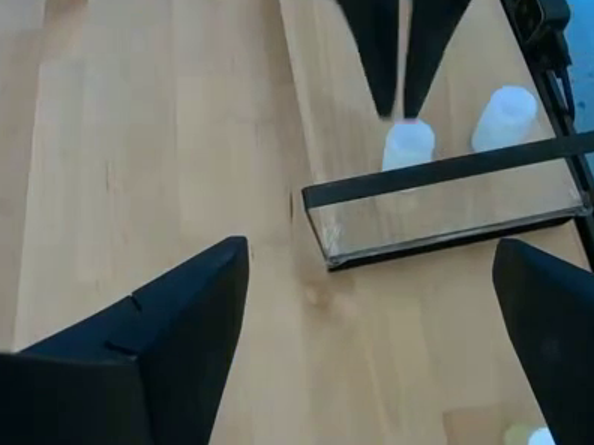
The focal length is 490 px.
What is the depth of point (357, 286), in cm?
39.4
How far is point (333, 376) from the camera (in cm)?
36.9
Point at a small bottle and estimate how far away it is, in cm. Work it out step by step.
Location: (507, 117)
Edges: (483, 111), (527, 133)
Apparent size = √((527 - 483)² + (133 - 111)²) = 49 px
True size ≈ 3.3 cm
Distance = focal length · true size / apparent size = 490 · 3.3 / 49 = 33.0 cm
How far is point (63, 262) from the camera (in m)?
0.41
